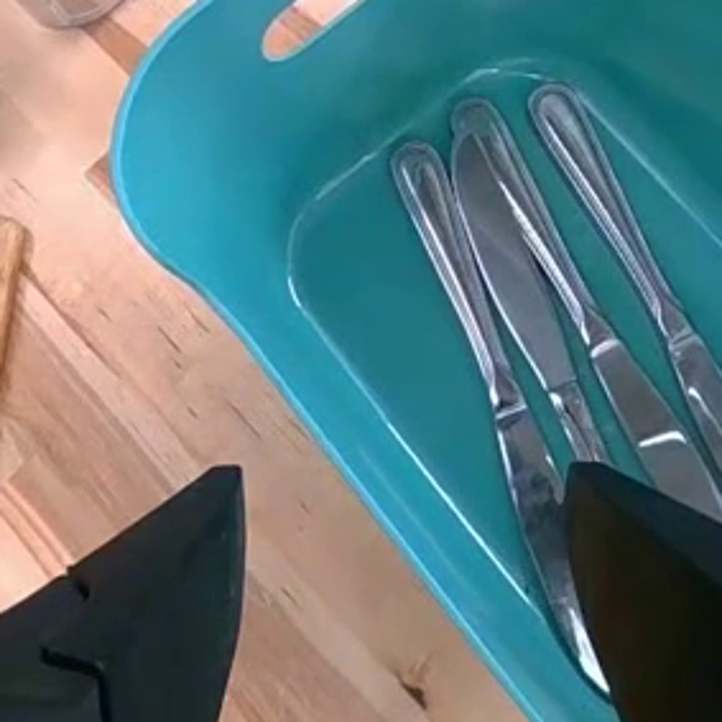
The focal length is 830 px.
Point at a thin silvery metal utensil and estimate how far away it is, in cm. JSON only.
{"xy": [417, 164], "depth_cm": 32.6}
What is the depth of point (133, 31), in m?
0.359
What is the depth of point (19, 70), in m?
0.362
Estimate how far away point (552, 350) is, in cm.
30.9
